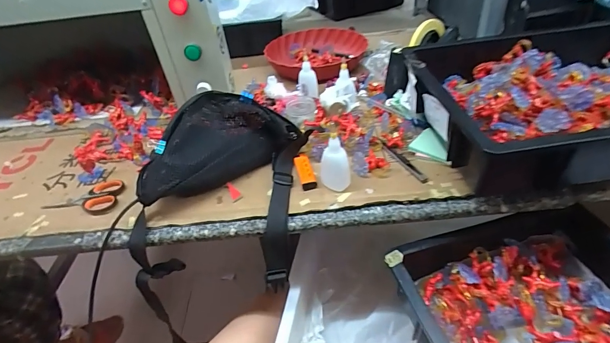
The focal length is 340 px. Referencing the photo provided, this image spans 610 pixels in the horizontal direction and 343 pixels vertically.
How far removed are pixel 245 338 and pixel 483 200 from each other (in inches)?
16.40

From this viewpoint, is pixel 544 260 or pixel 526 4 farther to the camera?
pixel 526 4

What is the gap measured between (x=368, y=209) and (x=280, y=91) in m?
0.354

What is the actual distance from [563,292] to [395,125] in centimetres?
33.8

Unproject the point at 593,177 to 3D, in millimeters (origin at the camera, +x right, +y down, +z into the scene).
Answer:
(369, 8, 438)

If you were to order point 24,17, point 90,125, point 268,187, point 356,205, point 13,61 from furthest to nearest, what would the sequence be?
point 13,61 > point 90,125 > point 24,17 > point 268,187 > point 356,205

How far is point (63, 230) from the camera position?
51.0 centimetres

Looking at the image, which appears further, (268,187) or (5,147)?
(5,147)

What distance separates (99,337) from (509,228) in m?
1.102

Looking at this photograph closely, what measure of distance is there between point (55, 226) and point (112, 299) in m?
0.815

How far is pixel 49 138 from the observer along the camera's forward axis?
2.409 ft

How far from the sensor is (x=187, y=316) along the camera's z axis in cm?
130.6

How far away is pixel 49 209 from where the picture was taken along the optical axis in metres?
0.542

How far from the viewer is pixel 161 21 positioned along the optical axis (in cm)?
61.2

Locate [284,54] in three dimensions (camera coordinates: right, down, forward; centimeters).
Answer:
(-5.6, -31.9, 93.4)

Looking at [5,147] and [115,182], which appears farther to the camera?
[5,147]

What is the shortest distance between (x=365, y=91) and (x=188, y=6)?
371 mm

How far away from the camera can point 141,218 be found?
1.630ft

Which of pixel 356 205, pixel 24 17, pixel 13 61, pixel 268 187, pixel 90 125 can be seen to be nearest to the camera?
pixel 356 205

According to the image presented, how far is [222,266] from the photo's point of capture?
1282 millimetres

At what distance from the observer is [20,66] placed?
38.79 inches

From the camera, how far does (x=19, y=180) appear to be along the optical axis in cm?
62.0

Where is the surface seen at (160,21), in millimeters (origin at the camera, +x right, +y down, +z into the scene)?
(-259, -268, 612)
